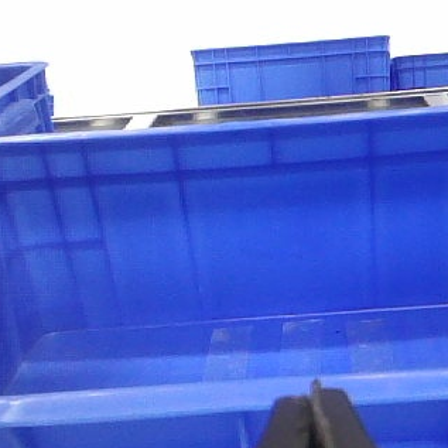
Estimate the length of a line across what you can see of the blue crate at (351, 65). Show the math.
Physical size ≈ 42.1 cm
Opposite edges: (196, 78), (389, 63)
Apparent size = sqrt((389 - 196)^2 + (78 - 63)^2) = 194 px
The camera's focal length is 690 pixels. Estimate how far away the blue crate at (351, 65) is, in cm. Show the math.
Distance = focal length * physical size / apparent size = 690 * 42.1 / 194 = 149.7 cm
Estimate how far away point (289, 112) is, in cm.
116.0
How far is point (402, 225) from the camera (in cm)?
52.2
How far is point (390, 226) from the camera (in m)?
0.522
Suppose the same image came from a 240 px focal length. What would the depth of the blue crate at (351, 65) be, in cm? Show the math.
Distance = focal length * physical size / apparent size = 240 * 42.1 / 194 = 52.1 cm
